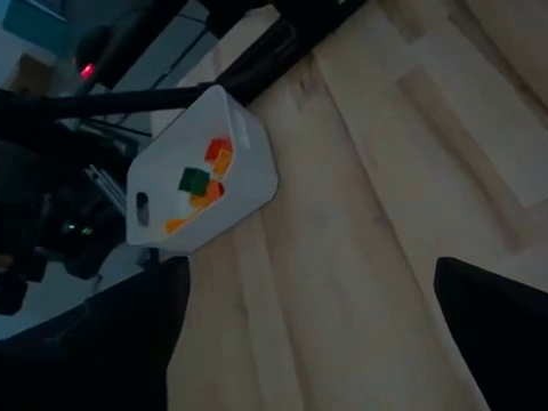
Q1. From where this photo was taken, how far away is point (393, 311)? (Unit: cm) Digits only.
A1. 30.4

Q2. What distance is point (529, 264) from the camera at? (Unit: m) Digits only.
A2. 0.251

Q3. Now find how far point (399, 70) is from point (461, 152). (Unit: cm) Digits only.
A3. 11.8

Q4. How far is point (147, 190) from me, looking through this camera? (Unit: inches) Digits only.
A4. 20.4

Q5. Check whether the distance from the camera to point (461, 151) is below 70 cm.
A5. yep

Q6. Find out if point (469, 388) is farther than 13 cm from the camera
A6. yep

